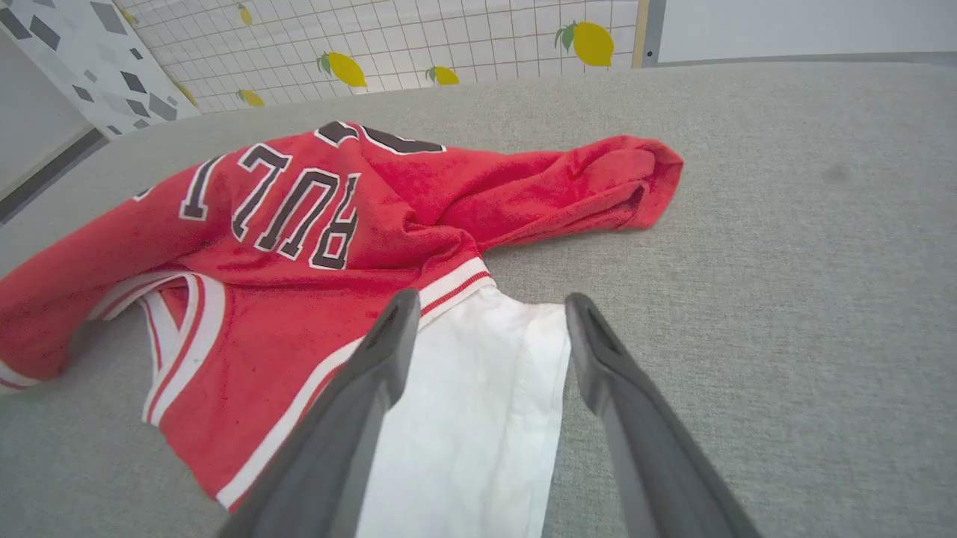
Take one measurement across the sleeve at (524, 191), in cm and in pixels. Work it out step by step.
Physical size: about 15.9 cm
Edge pixels: (392, 187), (670, 197)
Size in pixels = sqrt((670 - 392)^2 + (197 - 187)^2) = 278 px
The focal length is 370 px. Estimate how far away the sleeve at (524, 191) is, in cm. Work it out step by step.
Distance from the camera = focal length * physical size / size in pixels = 370 * 15.9 / 278 = 21.2 cm
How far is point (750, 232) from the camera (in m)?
0.194
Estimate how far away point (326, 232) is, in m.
0.212
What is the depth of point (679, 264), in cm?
18.8
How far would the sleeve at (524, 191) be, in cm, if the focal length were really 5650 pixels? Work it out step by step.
Distance from the camera = focal length * physical size / size in pixels = 5650 * 15.9 / 278 = 323.1 cm
